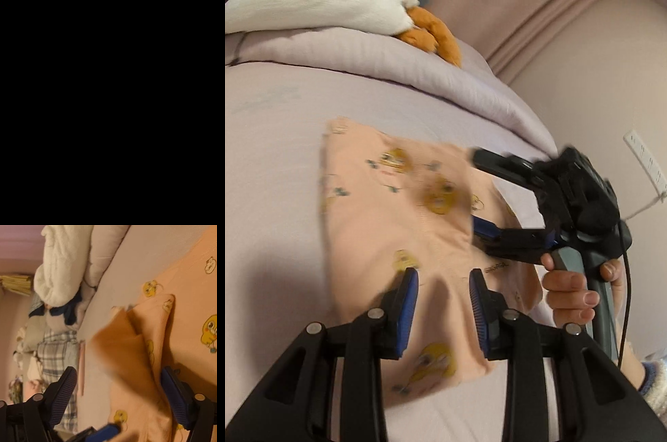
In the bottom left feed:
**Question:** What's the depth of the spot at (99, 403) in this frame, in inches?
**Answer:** 14.6 in

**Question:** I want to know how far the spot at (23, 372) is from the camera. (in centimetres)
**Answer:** 118.5 cm

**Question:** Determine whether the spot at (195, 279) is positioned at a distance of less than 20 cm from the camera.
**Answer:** Yes

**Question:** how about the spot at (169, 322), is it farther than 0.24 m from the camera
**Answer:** No

